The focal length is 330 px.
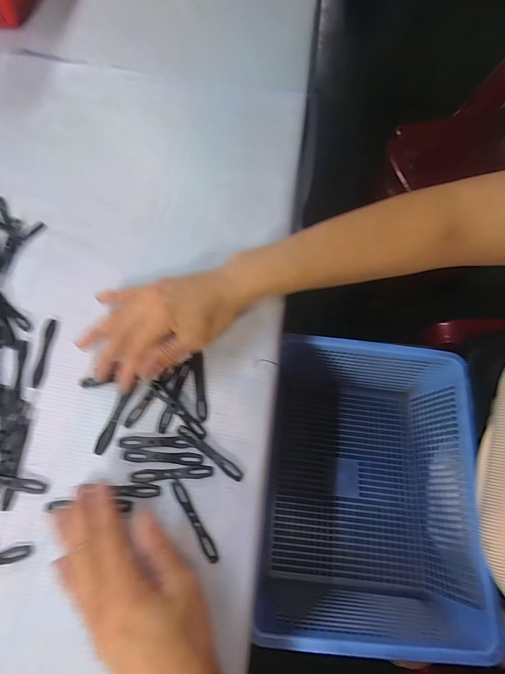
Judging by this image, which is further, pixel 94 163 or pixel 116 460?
pixel 94 163

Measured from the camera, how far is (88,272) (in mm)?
359

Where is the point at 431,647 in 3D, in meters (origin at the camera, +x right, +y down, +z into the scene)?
(0.159, 0.277, 0.279)

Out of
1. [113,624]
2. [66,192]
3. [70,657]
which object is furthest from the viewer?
[66,192]

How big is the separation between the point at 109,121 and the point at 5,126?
127mm

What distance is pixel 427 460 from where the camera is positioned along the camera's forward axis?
0.410 metres

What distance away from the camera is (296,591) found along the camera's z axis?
1.235 ft

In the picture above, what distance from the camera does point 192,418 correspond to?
293 mm

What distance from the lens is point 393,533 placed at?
1.324ft

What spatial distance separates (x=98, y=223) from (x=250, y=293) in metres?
0.220

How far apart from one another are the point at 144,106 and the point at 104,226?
7.95 inches

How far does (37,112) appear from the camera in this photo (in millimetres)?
448

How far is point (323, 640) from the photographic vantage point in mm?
282

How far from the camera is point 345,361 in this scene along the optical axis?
435 mm

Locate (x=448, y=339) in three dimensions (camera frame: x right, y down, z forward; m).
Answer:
(0.291, 0.008, 0.499)

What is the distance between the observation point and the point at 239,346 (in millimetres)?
326

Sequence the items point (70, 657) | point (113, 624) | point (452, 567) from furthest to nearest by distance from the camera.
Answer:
point (452, 567), point (70, 657), point (113, 624)

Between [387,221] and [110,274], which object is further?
[110,274]

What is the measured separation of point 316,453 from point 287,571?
0.144m

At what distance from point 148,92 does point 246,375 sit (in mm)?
426

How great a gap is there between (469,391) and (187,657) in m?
0.375

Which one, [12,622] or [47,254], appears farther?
[47,254]

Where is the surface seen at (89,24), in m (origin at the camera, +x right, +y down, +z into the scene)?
(-0.298, -0.565, 0.649)
